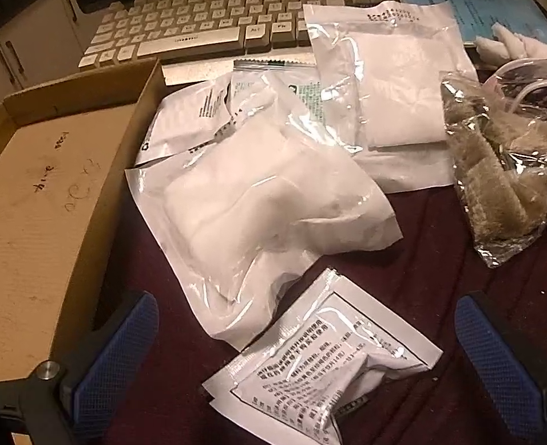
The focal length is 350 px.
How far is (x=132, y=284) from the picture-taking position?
0.181 metres

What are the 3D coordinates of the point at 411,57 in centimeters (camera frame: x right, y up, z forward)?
(8.7, 10.5, 19.4)

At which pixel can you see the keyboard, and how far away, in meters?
(224,19), 0.298 meters

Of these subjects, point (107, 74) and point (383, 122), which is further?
point (107, 74)

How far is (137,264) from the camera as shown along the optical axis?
18.8 centimetres

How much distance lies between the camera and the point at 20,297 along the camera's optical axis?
17.6 centimetres

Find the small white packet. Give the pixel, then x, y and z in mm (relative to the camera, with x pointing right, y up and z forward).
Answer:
[326,377], at (20, -64, 133)

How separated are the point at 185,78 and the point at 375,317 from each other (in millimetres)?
259

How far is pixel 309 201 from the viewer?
0.159 m

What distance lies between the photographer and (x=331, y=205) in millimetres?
157

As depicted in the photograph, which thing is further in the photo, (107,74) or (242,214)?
(107,74)

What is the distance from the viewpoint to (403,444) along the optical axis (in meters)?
0.119

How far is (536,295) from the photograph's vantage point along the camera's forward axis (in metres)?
0.142

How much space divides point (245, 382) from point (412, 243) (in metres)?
0.108

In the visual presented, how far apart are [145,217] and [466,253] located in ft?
0.583

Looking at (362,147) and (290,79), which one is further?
(290,79)

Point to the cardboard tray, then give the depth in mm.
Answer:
[23,205], 224 mm

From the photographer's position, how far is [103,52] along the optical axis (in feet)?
1.000

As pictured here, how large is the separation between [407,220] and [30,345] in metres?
0.228

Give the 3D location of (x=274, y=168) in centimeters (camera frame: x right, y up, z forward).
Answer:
(0.1, 2.6, 16.9)
